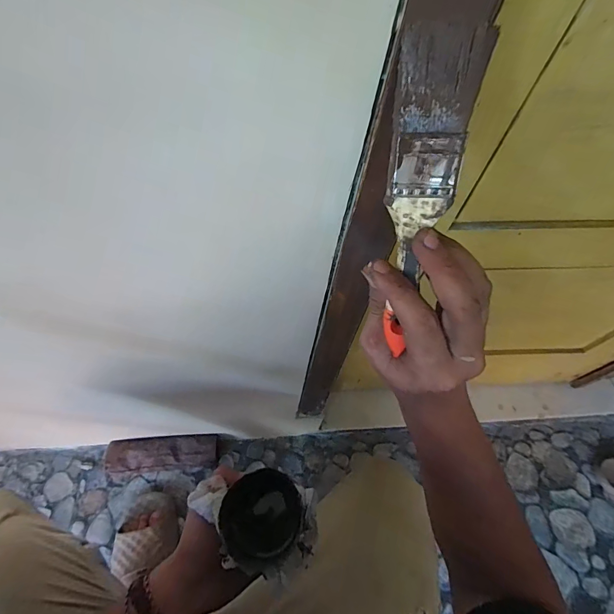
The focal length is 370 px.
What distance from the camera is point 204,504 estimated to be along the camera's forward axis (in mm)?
330

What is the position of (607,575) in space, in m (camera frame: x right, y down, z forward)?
(0.559, 0.500, 0.773)

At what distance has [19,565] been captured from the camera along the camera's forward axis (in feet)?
1.11

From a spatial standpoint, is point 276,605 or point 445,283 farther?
point 276,605

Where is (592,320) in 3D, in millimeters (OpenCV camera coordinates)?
(463, 19, 649)

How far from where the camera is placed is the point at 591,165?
353 millimetres

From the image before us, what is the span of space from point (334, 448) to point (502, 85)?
719 millimetres

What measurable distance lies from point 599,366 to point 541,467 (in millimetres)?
242

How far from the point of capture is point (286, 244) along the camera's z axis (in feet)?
1.84

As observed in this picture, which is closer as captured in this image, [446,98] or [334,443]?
[446,98]

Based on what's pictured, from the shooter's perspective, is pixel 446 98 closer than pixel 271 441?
Yes

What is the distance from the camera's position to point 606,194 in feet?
1.27

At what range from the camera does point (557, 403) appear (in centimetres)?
88.1

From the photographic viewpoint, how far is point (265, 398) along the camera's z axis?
0.61 m

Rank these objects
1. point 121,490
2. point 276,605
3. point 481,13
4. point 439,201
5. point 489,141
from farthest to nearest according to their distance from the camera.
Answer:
point 121,490
point 276,605
point 489,141
point 439,201
point 481,13

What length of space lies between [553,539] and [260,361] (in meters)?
0.69

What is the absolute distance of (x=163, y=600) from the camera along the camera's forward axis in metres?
0.31

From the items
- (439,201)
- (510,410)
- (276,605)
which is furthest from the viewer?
(510,410)

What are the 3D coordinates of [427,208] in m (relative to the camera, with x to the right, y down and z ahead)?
(0.064, -0.054, 0.202)

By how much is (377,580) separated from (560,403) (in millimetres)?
622

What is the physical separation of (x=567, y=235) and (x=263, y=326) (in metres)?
0.40

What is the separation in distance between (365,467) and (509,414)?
0.41 m

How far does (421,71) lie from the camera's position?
0.17m
